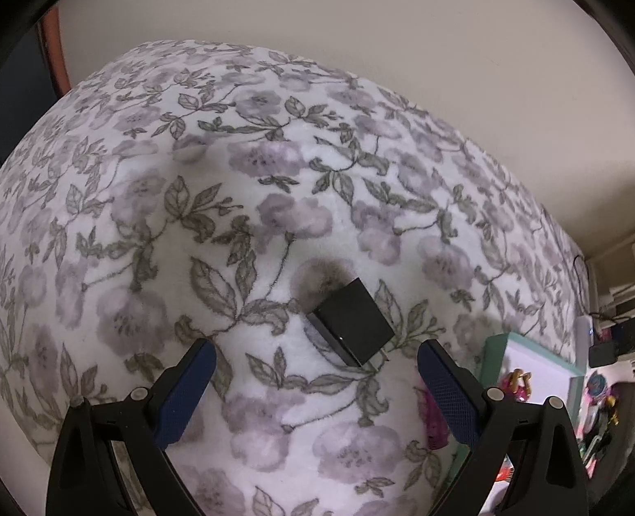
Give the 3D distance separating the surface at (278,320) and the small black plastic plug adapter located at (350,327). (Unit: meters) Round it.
about 0.05 m
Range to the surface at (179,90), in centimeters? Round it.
about 27 cm
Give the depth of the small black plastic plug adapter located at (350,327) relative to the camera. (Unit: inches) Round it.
about 6 in
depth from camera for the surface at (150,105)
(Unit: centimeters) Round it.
about 25 cm
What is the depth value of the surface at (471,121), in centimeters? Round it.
about 34 cm
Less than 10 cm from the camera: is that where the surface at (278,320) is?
nope
